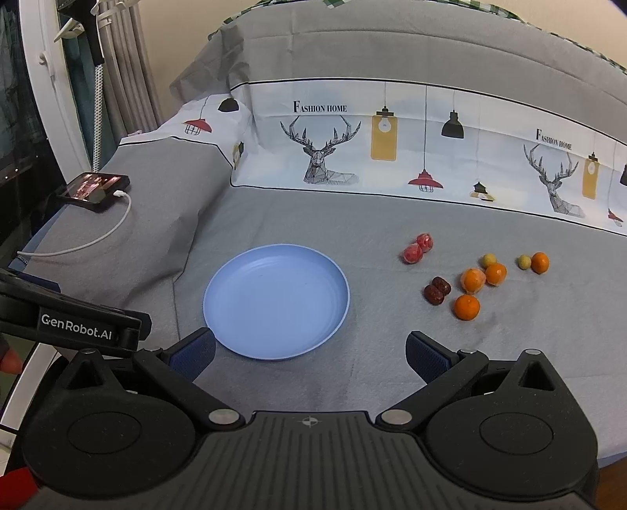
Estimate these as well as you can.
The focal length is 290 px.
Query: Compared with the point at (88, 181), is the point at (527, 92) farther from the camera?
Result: Yes.
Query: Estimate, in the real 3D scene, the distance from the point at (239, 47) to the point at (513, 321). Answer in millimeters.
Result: 803mm.
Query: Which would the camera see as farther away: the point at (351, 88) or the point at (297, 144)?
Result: The point at (297, 144).
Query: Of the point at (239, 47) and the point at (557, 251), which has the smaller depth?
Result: The point at (557, 251).
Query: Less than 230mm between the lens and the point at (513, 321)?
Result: No.
